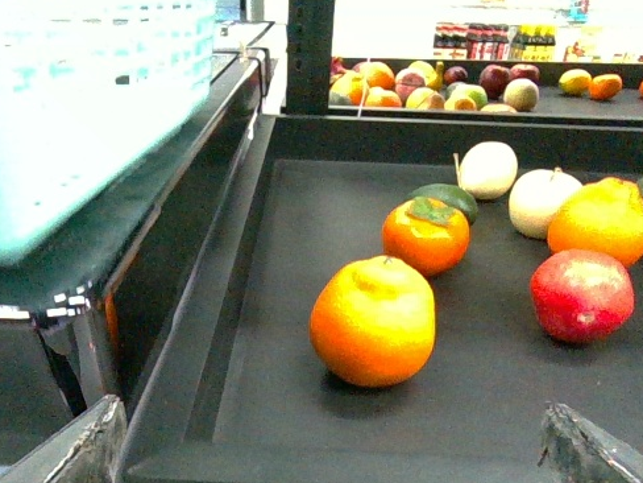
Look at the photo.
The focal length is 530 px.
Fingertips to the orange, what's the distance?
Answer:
24.9 centimeters
